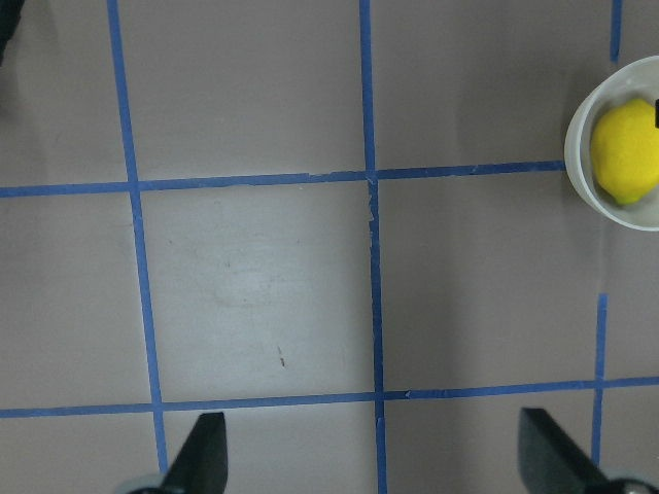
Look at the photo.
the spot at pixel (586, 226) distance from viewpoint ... 49.5 cm
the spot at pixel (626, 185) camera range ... 43.8 cm
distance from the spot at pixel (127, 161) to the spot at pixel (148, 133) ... 3.6 cm
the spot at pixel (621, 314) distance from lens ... 51.0 cm
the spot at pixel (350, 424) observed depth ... 52.6 cm
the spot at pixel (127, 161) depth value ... 47.6 cm
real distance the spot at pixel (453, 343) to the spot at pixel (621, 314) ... 18.2 cm
